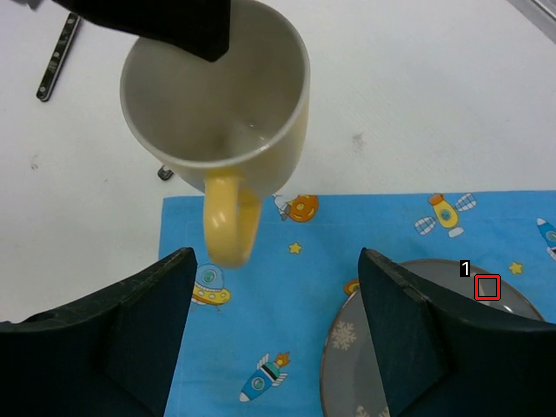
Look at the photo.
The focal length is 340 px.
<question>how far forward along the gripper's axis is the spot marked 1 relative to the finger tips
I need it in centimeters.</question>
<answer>6.6 cm</answer>
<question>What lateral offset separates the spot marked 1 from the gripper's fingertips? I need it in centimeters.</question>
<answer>19.3 cm to the right</answer>
